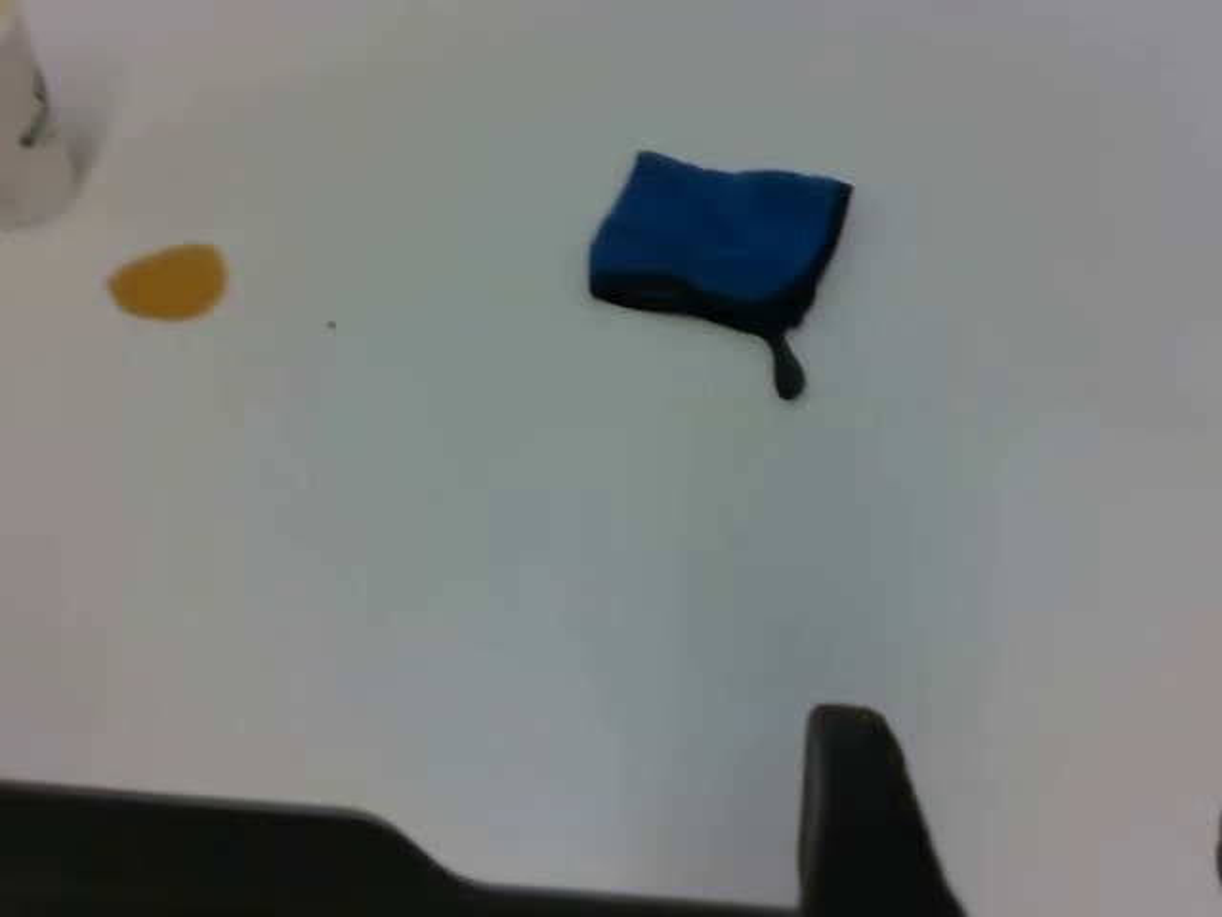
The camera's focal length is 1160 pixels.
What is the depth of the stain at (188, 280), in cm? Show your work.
Actual size ~ 5.6 cm
Edge pixels: (119, 303), (226, 268)
Apparent size = sqrt((226 - 119)**2 + (303 - 268)**2) = 113 px
Depth = focal length * actual size / apparent size = 1160 * 5.6 / 113 = 57.5 cm
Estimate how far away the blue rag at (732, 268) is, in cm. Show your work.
Actual size ~ 11.5 cm
Edge pixels: (596, 235), (813, 289)
Apparent size = sqrt((813 - 596)**2 + (289 - 235)**2) = 224 px
Depth = focal length * actual size / apparent size = 1160 * 11.5 / 224 = 59.6 cm
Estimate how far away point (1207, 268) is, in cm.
60.6
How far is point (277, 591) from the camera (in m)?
0.519
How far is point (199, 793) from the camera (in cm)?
47.5
